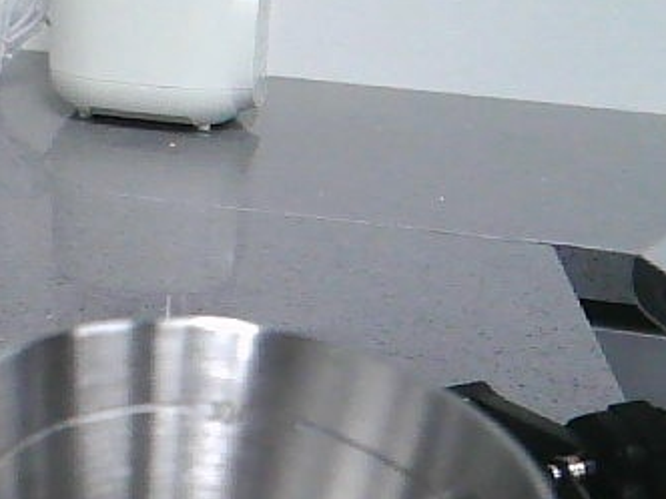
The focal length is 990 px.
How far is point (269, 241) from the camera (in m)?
0.692
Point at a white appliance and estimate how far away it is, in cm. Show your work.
Position in the image: (159, 37)
Opposite edges: (51, 42), (265, 42)
Size in the image = 265 - 51 = 214 px
Physical size ≈ 20.6 cm
Distance from the camera = focal length · physical size / size in the image = 990 · 20.6 / 214 = 95.3 cm
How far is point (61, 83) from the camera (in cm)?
96.3
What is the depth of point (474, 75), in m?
1.220
